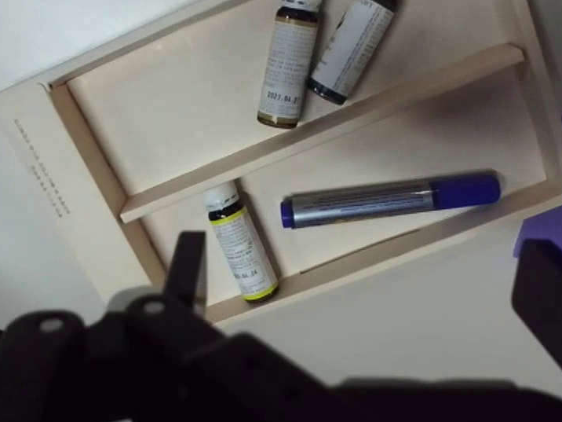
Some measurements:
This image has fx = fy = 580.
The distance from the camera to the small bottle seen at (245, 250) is 344mm.
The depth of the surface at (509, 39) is 319mm.
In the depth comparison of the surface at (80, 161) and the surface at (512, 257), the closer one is the surface at (80, 161).
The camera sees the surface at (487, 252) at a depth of 372mm.
